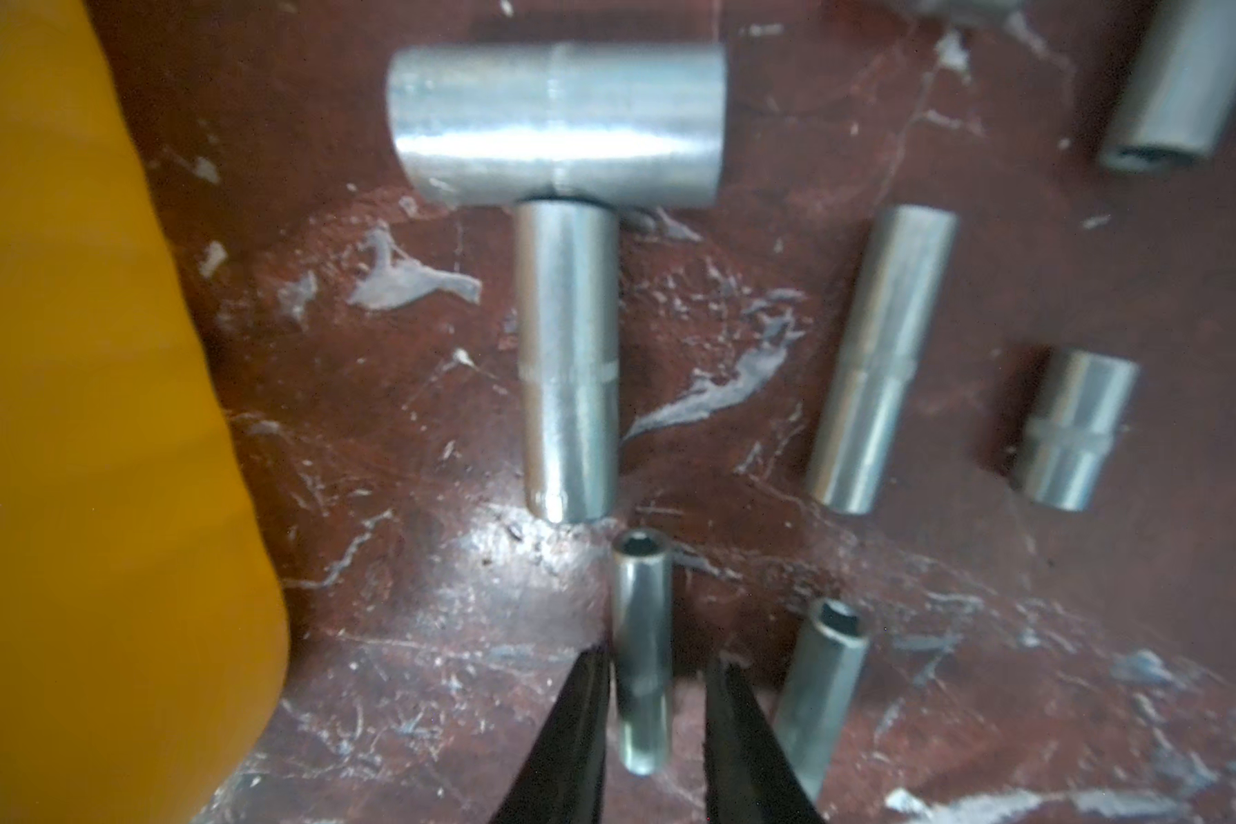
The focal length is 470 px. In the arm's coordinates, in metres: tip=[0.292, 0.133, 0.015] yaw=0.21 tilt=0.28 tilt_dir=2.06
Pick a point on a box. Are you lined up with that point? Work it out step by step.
Box: at (107, 430)
Where the gripper would land: (654, 673)
Error right in the image ≈ -0.086 m
Error up in the image ≈ 0.050 m
Image right, in the arm's axes = (cos(yaw), sin(yaw)) = (cos(0.21), sin(0.21)) = (0.978, 0.208)
Image up, in the arm's axes = (-sin(yaw), cos(yaw)) = (-0.208, 0.978)
Move = error right × image right + error up × image up = -0.086 × (0.978, 0.208) + 0.050 × (-0.208, 0.978) = (-0.095, 0.031) m
Goal = tip + move = (0.292, 0.133) + (-0.095, 0.031) = (0.197, 0.164) m
Distance to move = √((-0.095)² + 0.031²) = 0.100 m
Lined up (within 0.02 m)? 0.100 ≥ 0.02, so no
